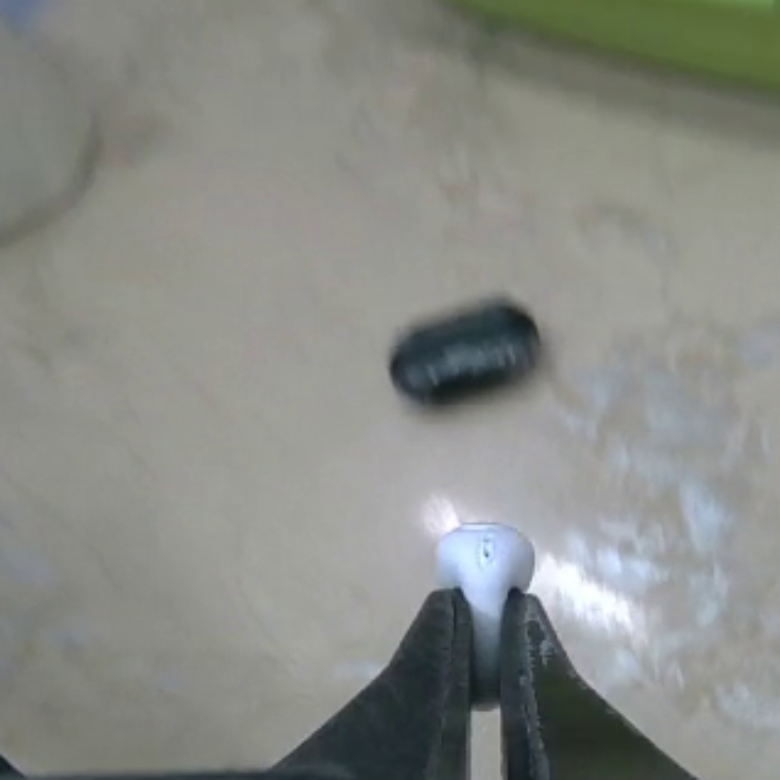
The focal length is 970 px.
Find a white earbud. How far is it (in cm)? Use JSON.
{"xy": [486, 558], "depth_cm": 14.1}
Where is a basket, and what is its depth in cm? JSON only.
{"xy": [670, 11], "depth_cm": 39.9}
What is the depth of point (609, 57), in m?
0.474
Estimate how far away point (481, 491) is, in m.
0.404
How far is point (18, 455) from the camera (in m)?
0.490
